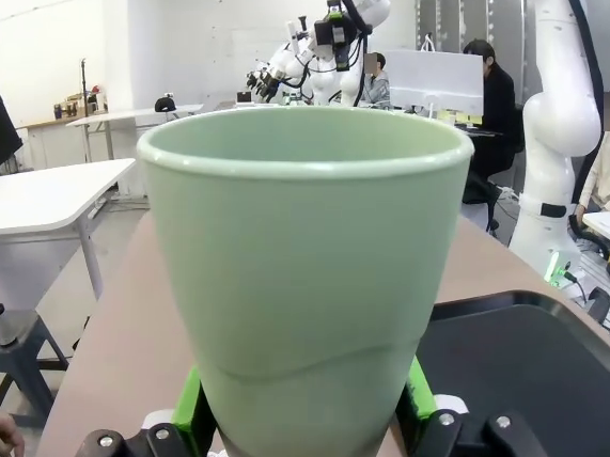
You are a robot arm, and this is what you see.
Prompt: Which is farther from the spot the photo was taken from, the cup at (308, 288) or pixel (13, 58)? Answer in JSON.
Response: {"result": "pixel (13, 58)"}

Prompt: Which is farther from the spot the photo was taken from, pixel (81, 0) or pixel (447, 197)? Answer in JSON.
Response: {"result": "pixel (81, 0)"}

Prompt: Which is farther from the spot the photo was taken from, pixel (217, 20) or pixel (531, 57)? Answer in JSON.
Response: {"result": "pixel (217, 20)"}

